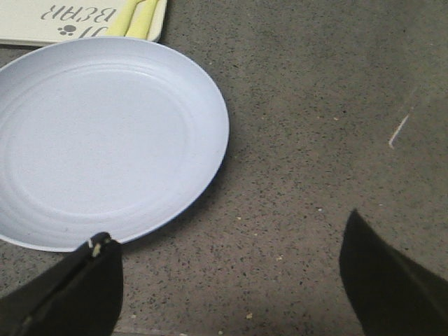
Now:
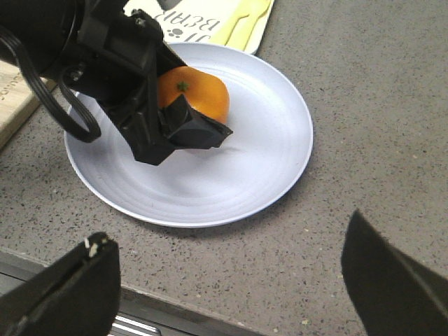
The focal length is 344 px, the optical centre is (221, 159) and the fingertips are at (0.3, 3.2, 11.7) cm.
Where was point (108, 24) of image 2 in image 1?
out of view
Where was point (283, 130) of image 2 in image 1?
[199, 117]
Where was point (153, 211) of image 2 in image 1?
[67, 237]
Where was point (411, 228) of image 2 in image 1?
[342, 192]
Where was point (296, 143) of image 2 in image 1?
[214, 129]
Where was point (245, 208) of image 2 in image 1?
[171, 210]
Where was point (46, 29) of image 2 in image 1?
out of view
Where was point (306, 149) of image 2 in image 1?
[223, 134]
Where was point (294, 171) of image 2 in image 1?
[216, 159]
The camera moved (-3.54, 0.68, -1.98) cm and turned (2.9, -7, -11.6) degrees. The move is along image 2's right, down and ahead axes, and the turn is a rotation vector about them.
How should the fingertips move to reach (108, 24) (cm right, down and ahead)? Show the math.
In image 1: out of view, so can't triangulate
Depth by eye ≈ 20.6 cm
Right of the camera = (x - centre x) * depth / focal length = (108 - 221) * 20.6 / 344 = -6.8 cm
Down from the camera = (y - centre y) * depth / focal length = (24 - 159) * 20.6 / 344 = -8.1 cm
From the fingertips = (right, down, depth) - fingertips = (-6.8, -8.1, 20.6) - (0.3, 3.2, 11.7) = (-7.1, -11.3, 8.9) cm
Between the fingers? no
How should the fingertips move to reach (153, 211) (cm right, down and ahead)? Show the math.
In image 1: (67, 237)
Lens distortion: small
Without the rotation = (67, 237) rotated by (-2.9, 7, 11.6) degrees = (100, 224)
Disparity in x = 100 - 153 = -53 px
Pixels from centre = 100 - 221 = -121 px
Depth = (focal length * move right - pixels from centre * move ahead) / disparity = (344 * (-3.54) - (-121) * (-1.98)) / (-53) = (-1217.76 - 239.58) / (-53) = -1457.34 / (-53) = 27.5 cm
Right of the camera = (x - centre x) * depth / focal length = (153 - 221) * 27.5 / 344 = -5.4 cm
Down from the camera = (y - centre y) * depth / focal length = (211 - 159) * 27.5 / 344 = 4.2 cm
From the fingertips = (right, down, depth) - fingertips = (-5.4, 4.2, 27.5) - (0.3, 3.2, 11.7) = (-5.7, 1.0, 15.8) cm
Between the fingers? no
